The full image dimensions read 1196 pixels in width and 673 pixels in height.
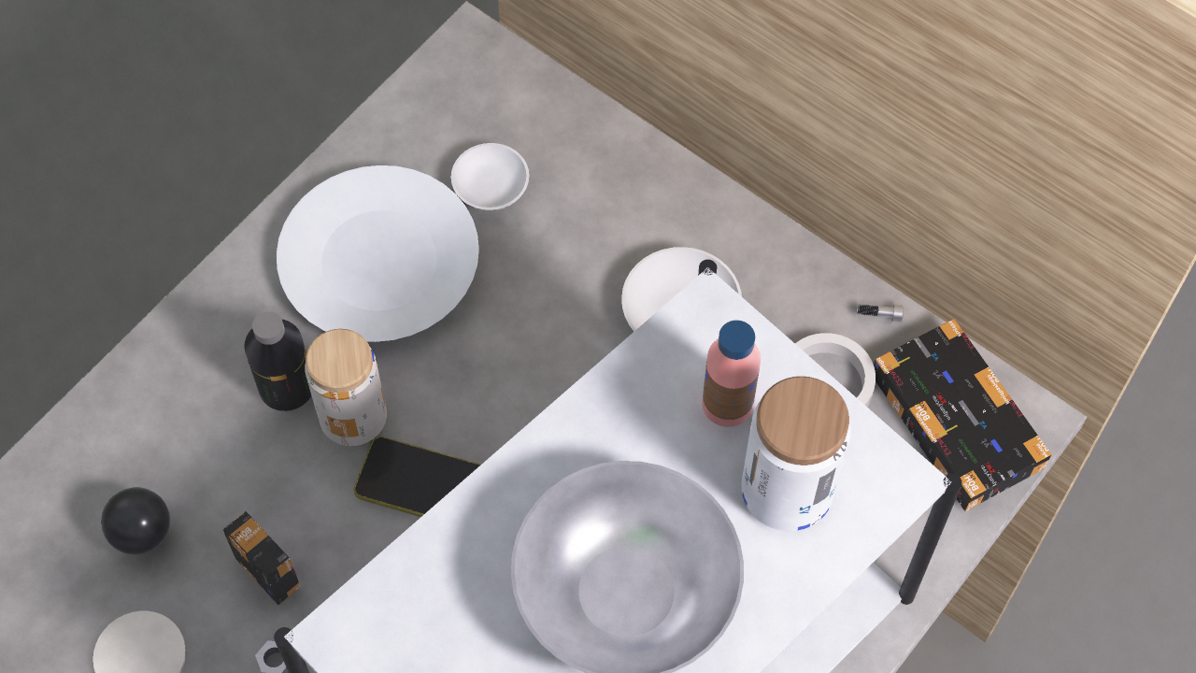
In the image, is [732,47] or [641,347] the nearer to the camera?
[641,347]

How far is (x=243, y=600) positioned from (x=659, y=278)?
549mm

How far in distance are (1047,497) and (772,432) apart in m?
0.932

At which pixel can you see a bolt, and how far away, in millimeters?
(882, 311), 2126 millimeters

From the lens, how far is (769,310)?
214.2cm

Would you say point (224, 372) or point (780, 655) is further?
point (224, 372)

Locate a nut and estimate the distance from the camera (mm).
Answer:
(263, 656), 1952 mm

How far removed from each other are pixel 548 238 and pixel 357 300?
216mm

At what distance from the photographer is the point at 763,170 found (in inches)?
90.41

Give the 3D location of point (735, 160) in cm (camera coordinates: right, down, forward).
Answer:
(15.9, -20.3, 232.2)

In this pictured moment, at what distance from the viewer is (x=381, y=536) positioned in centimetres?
202.5

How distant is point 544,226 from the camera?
218.8 centimetres

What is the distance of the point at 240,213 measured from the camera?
319.8 cm

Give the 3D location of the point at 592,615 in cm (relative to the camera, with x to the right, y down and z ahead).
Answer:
(-0.4, 23.2, 167.9)

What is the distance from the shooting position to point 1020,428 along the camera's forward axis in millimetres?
2040

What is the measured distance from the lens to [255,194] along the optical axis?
3.214 metres

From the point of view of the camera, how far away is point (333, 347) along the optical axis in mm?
1965

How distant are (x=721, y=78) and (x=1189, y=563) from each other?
119.6 cm

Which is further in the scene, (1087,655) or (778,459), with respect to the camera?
(1087,655)
